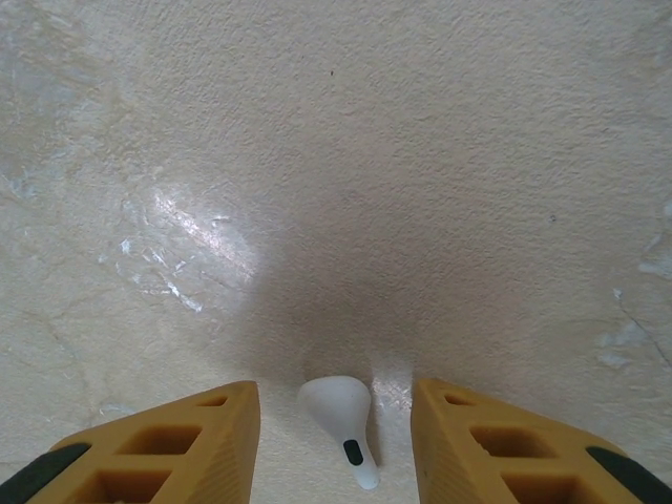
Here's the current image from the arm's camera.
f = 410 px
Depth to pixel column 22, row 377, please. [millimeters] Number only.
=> 119
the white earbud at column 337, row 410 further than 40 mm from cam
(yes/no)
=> Yes
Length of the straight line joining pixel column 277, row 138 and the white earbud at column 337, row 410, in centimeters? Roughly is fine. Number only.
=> 6
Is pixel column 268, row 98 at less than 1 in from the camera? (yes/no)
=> No
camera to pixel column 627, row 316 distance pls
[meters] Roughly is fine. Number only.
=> 0.08
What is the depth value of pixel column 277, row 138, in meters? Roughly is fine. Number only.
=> 0.09
